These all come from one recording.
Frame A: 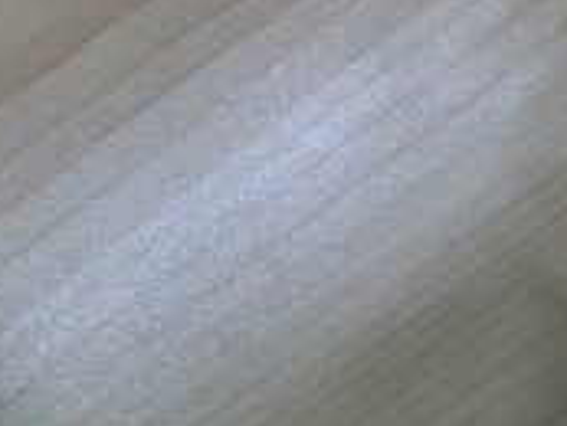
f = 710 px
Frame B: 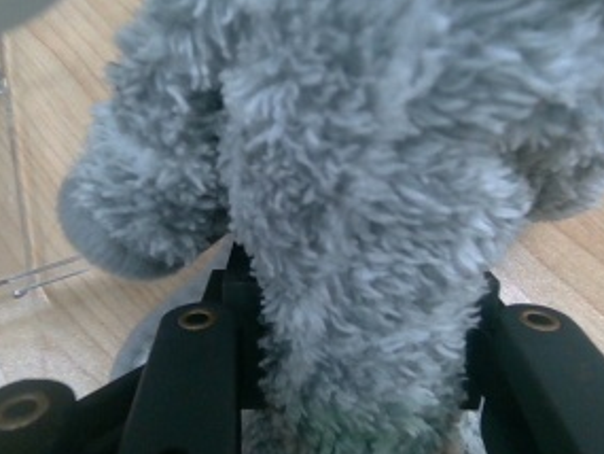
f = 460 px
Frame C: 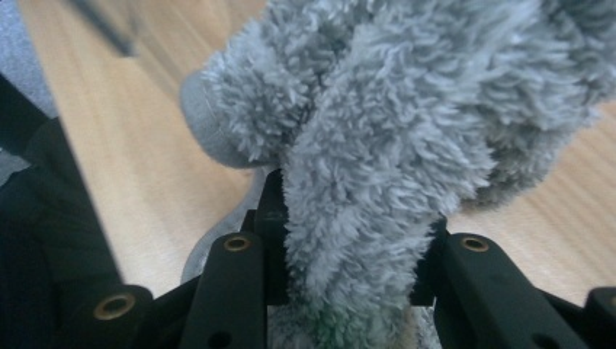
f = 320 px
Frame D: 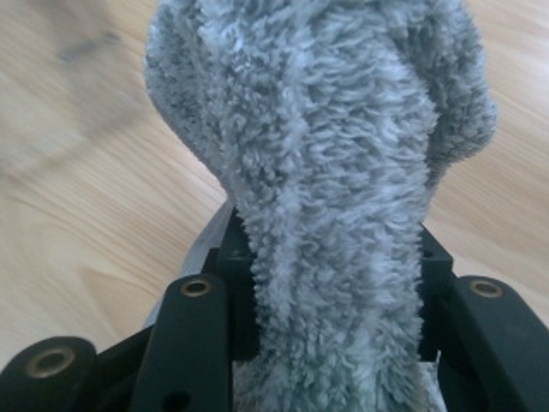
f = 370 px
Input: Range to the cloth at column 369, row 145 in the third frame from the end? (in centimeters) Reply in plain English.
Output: Estimated at 6.2cm.
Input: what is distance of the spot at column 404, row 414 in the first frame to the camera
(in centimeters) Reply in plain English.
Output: Roughly 9.5cm.
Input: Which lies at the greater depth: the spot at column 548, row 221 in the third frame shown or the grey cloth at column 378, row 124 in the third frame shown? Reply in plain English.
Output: The spot at column 548, row 221 in the third frame shown, by depth.
